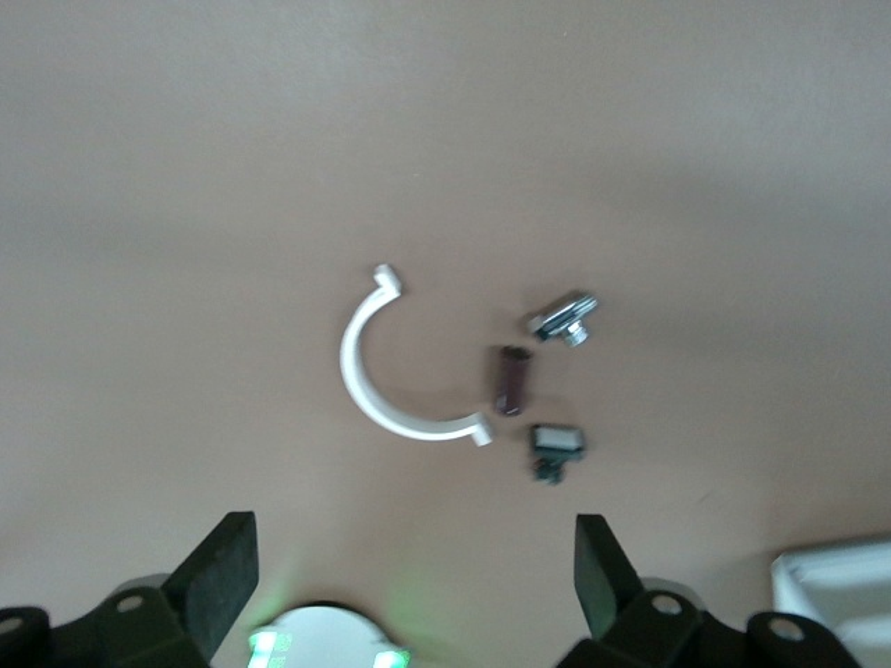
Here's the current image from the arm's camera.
left or right from the gripper to the white curved plastic clip located at (376, 407): left
sideways and up-down gripper shift to the small dark cylinder located at (515, 358): 2.7 inches to the right / 0.7 inches up
the small dark cylinder located at (515, 358) along-axis offset from the jaw tips: 13.0 inches
